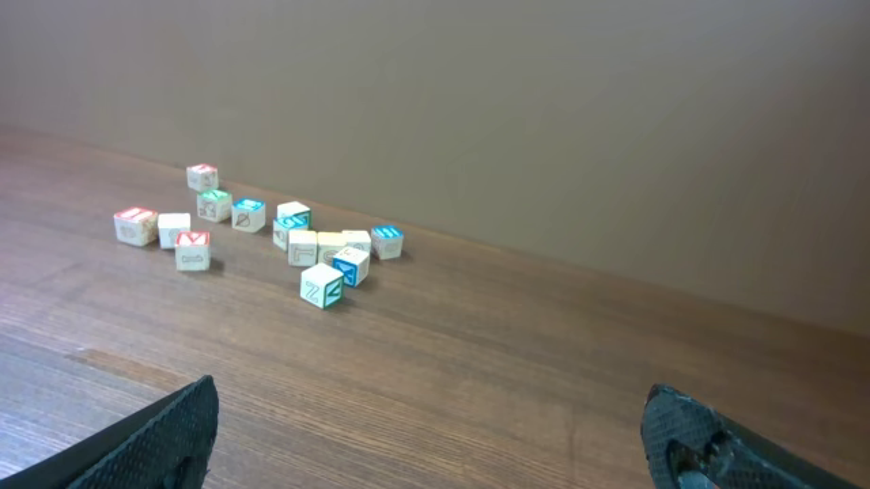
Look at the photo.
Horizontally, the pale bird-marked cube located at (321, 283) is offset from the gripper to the left.
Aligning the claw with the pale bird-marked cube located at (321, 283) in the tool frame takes 0.106 m left and 0.138 m down.
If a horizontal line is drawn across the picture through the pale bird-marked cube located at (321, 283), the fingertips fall below it.
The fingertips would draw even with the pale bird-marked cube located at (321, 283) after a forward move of 0.294 m.
